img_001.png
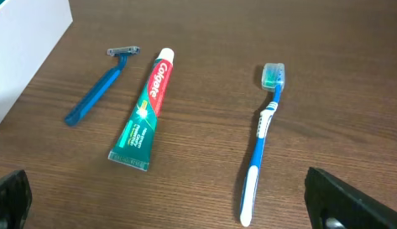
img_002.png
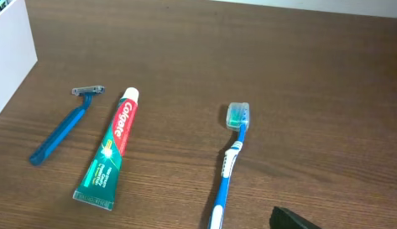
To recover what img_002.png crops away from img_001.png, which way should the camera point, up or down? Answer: Down
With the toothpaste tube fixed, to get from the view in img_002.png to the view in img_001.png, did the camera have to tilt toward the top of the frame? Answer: No
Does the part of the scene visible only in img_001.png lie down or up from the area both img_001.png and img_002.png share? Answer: Down
